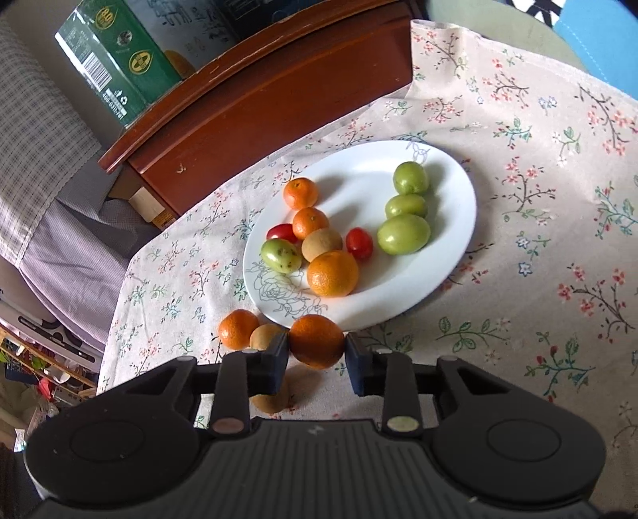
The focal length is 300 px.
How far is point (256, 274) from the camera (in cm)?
25.3
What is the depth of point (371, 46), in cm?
28.4
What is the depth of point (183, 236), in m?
0.401
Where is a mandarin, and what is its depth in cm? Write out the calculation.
Location: (316, 340)
Edge pixels: (304, 363), (328, 319)
Size in the image = √((328 - 304)² + (363 - 319)²) = 50 px
Real size ≈ 2.4 cm
Distance = focal length · real size / size in the image = 300 · 2.4 / 50 = 14.4 cm
